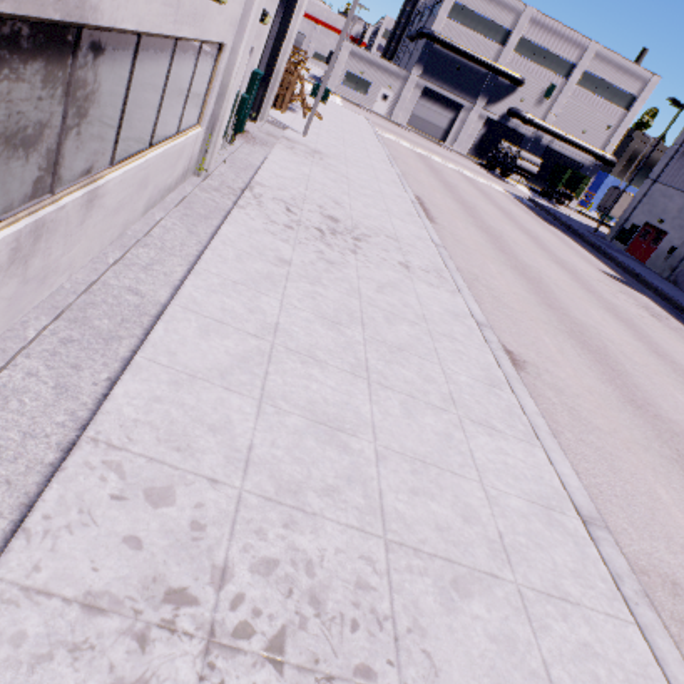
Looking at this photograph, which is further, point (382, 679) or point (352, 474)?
point (352, 474)

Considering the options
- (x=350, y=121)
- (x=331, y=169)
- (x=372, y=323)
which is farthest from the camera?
(x=350, y=121)

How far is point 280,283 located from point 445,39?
198 feet

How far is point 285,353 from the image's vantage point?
6.20 metres

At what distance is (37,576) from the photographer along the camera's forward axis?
2828mm

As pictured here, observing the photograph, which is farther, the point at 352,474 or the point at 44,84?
the point at 352,474

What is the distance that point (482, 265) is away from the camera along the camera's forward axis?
16.6 meters

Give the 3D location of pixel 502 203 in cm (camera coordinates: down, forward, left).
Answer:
(-890, 3599, -1026)

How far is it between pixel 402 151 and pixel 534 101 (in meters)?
33.7

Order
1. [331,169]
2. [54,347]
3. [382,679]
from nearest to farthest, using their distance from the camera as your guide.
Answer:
[382,679]
[54,347]
[331,169]

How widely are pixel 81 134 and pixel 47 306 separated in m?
1.66

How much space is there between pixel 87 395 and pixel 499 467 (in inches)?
174

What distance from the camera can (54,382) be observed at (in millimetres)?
4359

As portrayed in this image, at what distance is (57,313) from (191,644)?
352 cm

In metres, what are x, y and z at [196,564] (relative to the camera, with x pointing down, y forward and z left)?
(1.45, 3.35, 0.95)

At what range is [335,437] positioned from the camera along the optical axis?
5228mm

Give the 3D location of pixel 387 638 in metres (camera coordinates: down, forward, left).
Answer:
(2.00, 3.53, -0.30)

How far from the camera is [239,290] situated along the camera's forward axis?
7.12 m

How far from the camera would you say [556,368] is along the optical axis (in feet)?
36.3

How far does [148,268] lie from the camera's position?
6825 millimetres

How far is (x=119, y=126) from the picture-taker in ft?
19.3

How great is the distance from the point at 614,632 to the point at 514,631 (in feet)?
3.77

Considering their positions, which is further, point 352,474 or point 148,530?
point 352,474
